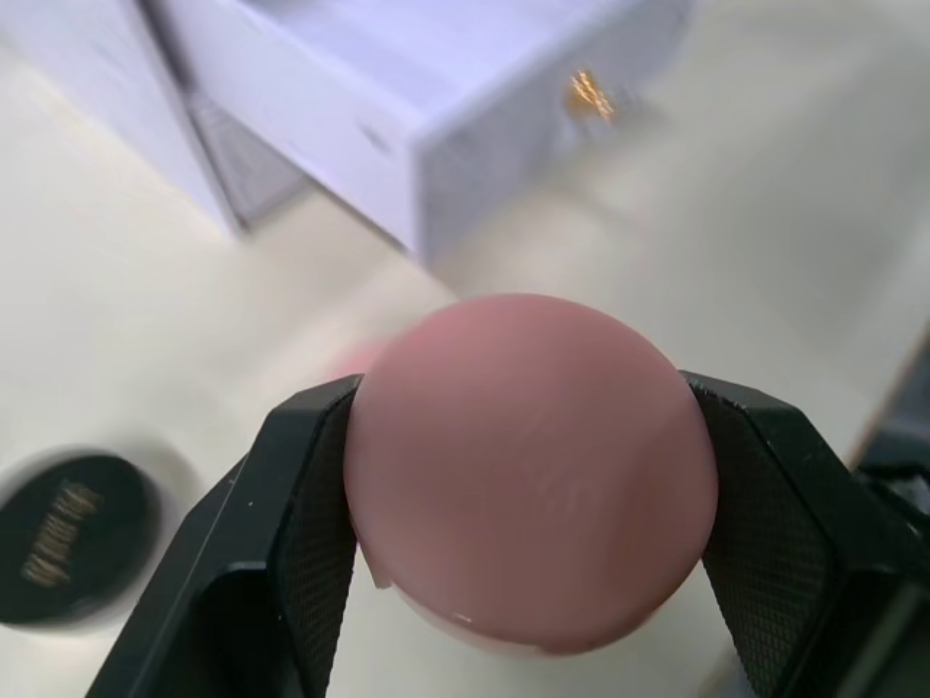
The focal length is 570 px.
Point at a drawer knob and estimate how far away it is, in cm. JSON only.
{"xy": [586, 101], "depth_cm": 18.6}
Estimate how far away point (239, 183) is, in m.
0.238
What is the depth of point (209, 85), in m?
0.197
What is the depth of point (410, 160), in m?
0.148
